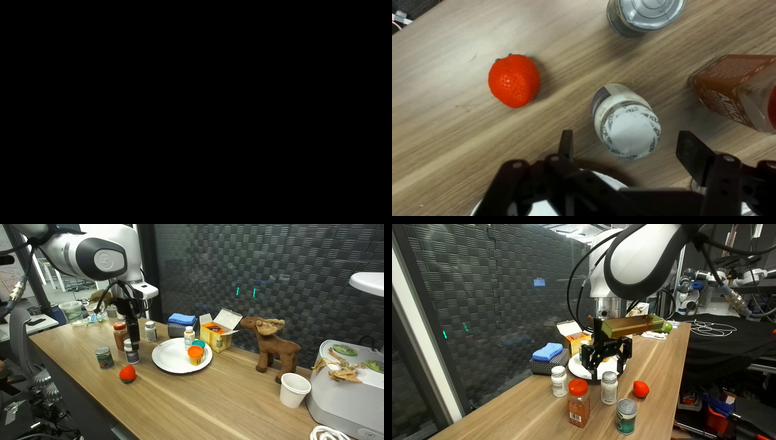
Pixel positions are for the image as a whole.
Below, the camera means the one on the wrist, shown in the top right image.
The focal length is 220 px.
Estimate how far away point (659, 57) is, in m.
0.218
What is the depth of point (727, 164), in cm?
11.2
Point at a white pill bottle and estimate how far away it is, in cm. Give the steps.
Position in the image: (630, 133)
Edge pixels: (601, 141), (647, 101)
Size in the image = √((647 − 601)² + (141 − 101)²) = 61 px
Actual size ≈ 4.4 cm
Distance from the camera = focal length × actual size ÷ size in the image = 220 × 4.4 ÷ 61 = 15.9 cm
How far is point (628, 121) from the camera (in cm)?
14.5
